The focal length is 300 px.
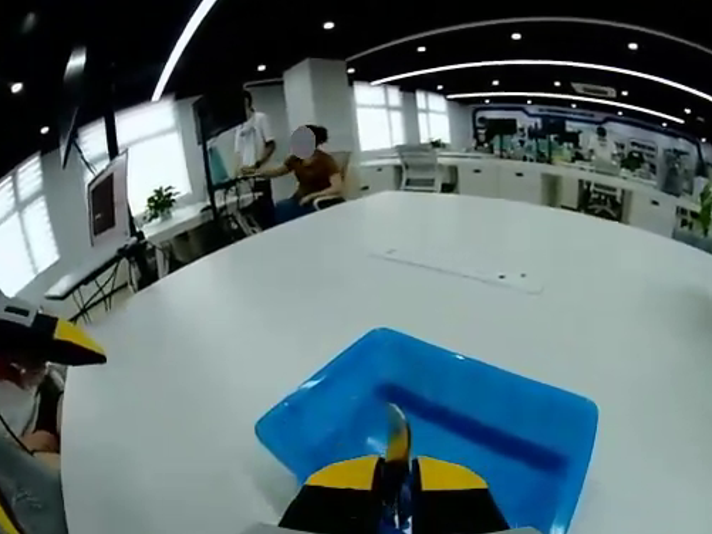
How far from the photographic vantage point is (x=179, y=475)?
163 millimetres

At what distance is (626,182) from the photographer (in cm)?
148.8

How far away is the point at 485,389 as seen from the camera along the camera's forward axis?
164mm

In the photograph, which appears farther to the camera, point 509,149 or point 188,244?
point 509,149

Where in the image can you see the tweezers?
(394, 433)

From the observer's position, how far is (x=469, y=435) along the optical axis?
16.7 cm

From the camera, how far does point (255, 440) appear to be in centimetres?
19.5

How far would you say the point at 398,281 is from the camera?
405 mm

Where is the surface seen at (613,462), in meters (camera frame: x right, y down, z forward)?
(0.171, 0.127, 0.112)

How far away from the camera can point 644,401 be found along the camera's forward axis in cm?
14.3

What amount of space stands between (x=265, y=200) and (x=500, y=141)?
11.445 ft

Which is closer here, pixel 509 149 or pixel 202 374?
pixel 202 374

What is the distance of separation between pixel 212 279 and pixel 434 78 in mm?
5431

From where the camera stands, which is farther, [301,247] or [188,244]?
[188,244]

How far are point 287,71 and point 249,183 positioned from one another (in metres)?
2.653

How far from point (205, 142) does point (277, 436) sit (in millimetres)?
1949

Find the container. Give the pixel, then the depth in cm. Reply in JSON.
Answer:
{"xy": [505, 426], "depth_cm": 15.6}

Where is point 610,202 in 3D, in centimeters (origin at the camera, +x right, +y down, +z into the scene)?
(324.9, -100.6, 282.9)

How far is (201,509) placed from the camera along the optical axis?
13.7 centimetres
